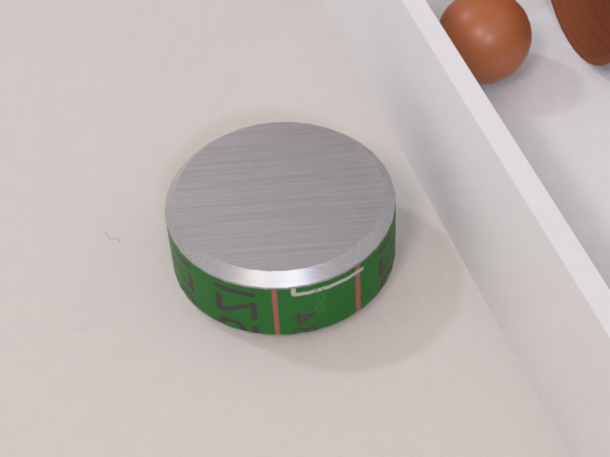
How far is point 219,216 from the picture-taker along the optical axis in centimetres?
49.8

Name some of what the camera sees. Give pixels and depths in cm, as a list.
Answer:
- ball (489, 36): 56.1 cm

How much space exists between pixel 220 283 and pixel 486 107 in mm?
111

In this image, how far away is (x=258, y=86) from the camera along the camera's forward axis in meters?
0.60

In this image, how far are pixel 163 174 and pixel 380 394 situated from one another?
0.465 ft

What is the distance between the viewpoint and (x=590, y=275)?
0.42 meters

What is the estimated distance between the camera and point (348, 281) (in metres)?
0.49

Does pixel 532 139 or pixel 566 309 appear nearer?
pixel 566 309

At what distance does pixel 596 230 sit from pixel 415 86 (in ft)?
0.29

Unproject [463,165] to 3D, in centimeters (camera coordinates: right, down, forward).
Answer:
(5.7, -2.3, 49.4)

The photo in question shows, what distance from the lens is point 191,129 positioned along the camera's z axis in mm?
582

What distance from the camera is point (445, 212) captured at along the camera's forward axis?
531 mm

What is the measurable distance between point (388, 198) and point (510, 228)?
0.06 m

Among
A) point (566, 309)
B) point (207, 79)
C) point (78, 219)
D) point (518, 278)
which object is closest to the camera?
point (566, 309)

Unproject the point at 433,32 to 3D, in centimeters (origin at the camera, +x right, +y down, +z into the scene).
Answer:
(4.7, -7.1, 50.2)

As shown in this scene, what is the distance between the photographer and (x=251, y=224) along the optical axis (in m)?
0.49

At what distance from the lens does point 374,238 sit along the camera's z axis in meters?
0.49

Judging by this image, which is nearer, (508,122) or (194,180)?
(194,180)
